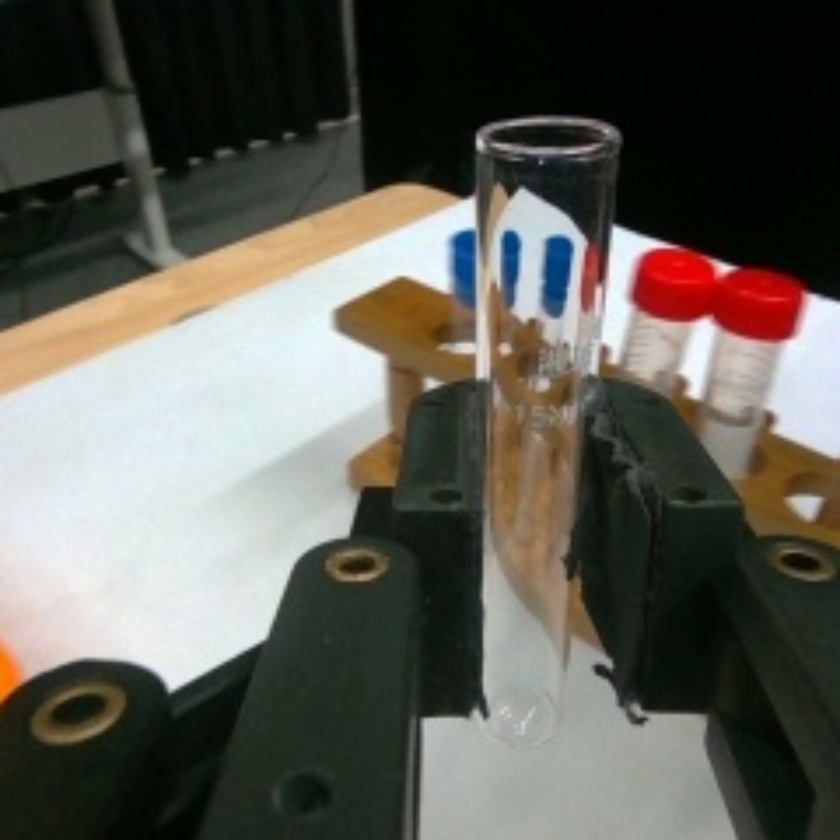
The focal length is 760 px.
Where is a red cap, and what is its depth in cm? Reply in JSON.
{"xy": [677, 281], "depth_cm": 18.6}
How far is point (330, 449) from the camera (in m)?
0.336
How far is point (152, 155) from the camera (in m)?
2.140
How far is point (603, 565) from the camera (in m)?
0.088
